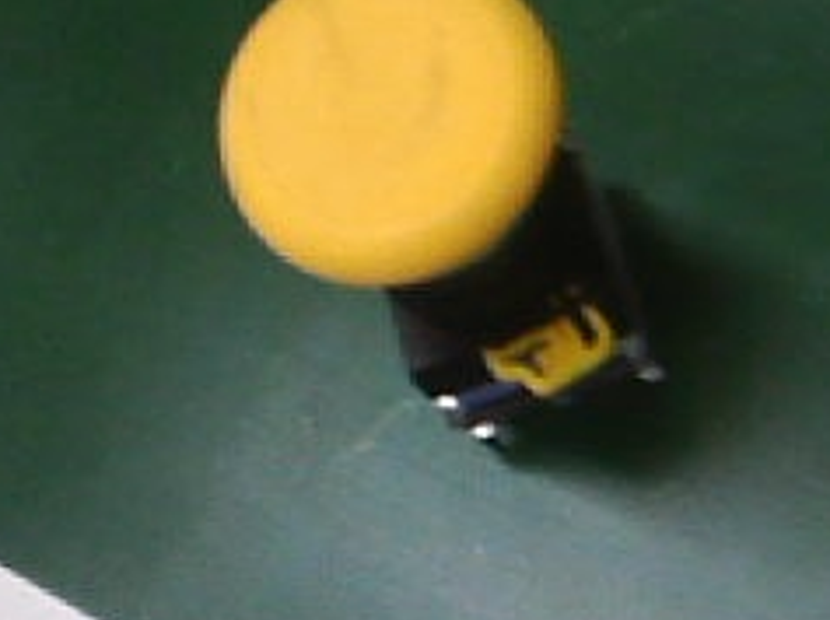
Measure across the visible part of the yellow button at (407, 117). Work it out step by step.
Actual size ≈ 3.5 cm
Endpoints: (222, 117), (562, 117)
Size in pixels = 562 − 222 = 340 px
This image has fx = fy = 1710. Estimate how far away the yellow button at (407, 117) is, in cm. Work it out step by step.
Depth = focal length × actual size / size in pixels = 1710 × 3.5 / 340 = 17.6 cm
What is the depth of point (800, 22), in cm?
24.1
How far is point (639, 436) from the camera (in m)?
0.233
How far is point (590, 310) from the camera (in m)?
0.208
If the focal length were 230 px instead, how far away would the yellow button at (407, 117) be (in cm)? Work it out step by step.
Depth = focal length × actual size / size in pixels = 230 × 3.5 / 340 = 2.4 cm
